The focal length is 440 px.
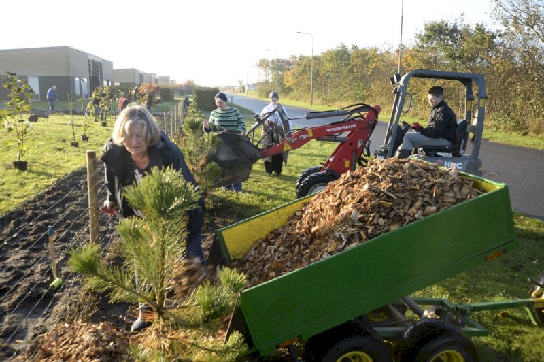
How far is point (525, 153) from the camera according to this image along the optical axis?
13.6 m

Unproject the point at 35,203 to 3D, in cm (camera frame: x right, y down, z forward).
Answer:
(-369, 36, 687)

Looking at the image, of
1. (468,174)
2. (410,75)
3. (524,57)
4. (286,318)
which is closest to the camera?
(286,318)

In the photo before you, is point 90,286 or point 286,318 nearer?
point 90,286

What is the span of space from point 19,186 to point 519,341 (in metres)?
8.16

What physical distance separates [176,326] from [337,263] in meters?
1.01

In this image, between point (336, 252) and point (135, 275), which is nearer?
point (135, 275)

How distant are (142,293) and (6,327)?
85.4 inches

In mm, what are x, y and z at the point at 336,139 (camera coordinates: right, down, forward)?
(1107, -713, 7488)

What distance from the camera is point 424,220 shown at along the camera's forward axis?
2.68 m

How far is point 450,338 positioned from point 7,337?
327cm

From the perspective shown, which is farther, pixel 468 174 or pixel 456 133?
pixel 456 133

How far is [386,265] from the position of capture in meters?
2.66

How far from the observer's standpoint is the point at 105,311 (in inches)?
154

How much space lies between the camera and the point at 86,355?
257cm

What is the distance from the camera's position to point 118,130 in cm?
306

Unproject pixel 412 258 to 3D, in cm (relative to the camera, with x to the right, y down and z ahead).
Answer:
(86, 48, 269)

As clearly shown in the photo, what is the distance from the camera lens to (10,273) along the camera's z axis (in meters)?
4.43

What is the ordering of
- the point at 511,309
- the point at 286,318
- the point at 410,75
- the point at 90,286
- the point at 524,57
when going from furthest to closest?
the point at 524,57, the point at 410,75, the point at 511,309, the point at 286,318, the point at 90,286

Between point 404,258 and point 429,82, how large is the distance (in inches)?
874

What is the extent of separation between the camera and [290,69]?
220 ft

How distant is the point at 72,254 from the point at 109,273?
0.59 ft

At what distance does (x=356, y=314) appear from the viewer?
2.67 meters
